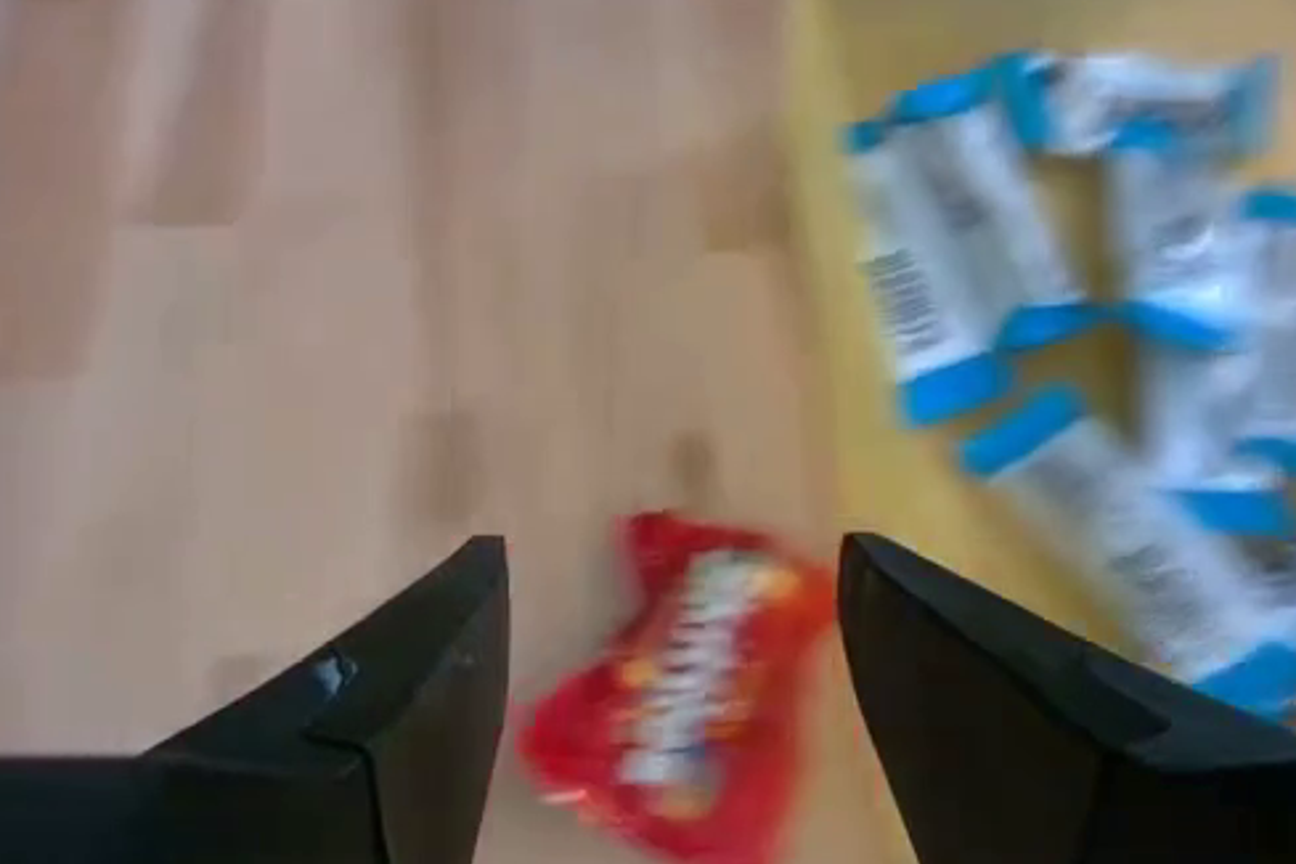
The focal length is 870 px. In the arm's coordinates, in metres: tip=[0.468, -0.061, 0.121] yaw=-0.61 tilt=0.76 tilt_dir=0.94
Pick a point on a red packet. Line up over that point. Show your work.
Red packet: at (674, 698)
Where the gripper would land: (653, 680)
Gap right in the image ≈ 0.005 m
Gap up in the image ≈ -0.004 m
Image right, in the arm's axes = (cos(yaw), sin(yaw)) = (cos(-0.61), sin(-0.61)) = (0.820, -0.573)
Image up, in the arm's axes = (-sin(yaw), cos(yaw)) = (0.573, 0.820)
Move = gap right × image right + gap up × image up = 0.005 × (0.820, -0.573) + (-0.004) × (0.573, 0.820) = (0.002, -0.006) m
Goal = tip + move = (0.468, -0.061) + (0.002, -0.006) = (0.470, -0.067) m
Length of the move = √(0.002² + (-0.006)²) = 0.006 m
Already lined up (within 0.02 m)? 0.006 < 0.02, so yes
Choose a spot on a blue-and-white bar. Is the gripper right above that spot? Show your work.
Blue-and-white bar: at (963, 226)
Where the gripper would land: (653, 680)
Gap right in the image ≈ 0.090 m
Gap up in the image ≈ 0.125 m
Image right, in the arm's axes = (cos(yaw), sin(yaw)) = (cos(-0.61), sin(-0.61)) = (0.820, -0.573)
Image up, in the arm's axes = (-sin(yaw), cos(yaw)) = (0.573, 0.820)
Move = gap right × image right + gap up × image up = 0.090 × (0.820, -0.573) + 0.125 × (0.573, 0.820) = (0.145, 0.051) m
Goal = tip + move = (0.468, -0.061) + (0.145, 0.051) = (0.613, -0.010) m
Length of the move = √(0.145² + 0.051²) = 0.154 m
Lined up (within 0.02 m)? 0.154 ≥ 0.02, so no
